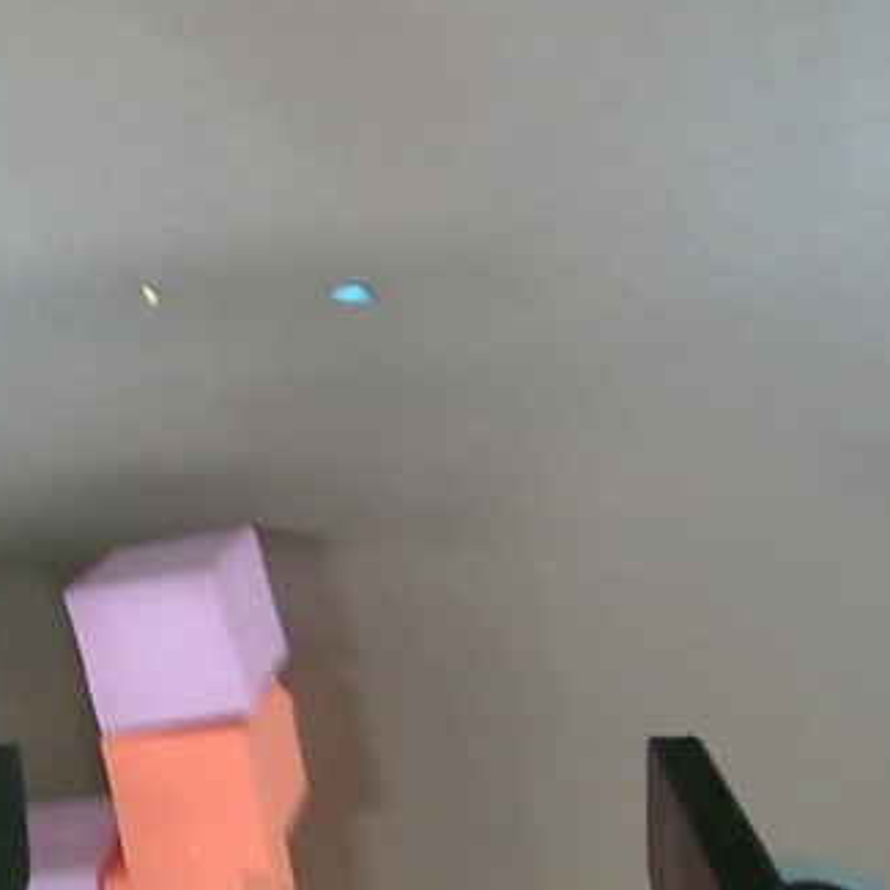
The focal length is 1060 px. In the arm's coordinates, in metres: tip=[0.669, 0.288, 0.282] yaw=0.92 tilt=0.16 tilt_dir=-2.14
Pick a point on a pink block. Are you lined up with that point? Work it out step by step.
Pink block: pixel (173, 617)
Going straight down, the gripper lands at: (483, 424)
Offset right in the picture ≈ -0.112 m
Offset up in the picture ≈ -0.065 m
Picture right, in the arm's axes = (cos(yaw), sin(yaw)) = (cos(0.92), sin(0.92)) = (0.606, 0.796)
Picture up, in the arm's axes = (-sin(yaw), cos(yaw)) = (-0.796, 0.606)
Move = offset right · picture right + offset up · picture up = -0.112 · (0.606, 0.796) + (-0.065) · (-0.796, 0.606) = (-0.016, -0.129) m
Goal = tip + move = (0.669, 0.288) + (-0.016, -0.129) = (0.653, 0.159) m
Length of the move = √((-0.016)² + (-0.129)²) = 0.130 m
Lined up (within 0.02 m)? 0.130 ≥ 0.02, so no
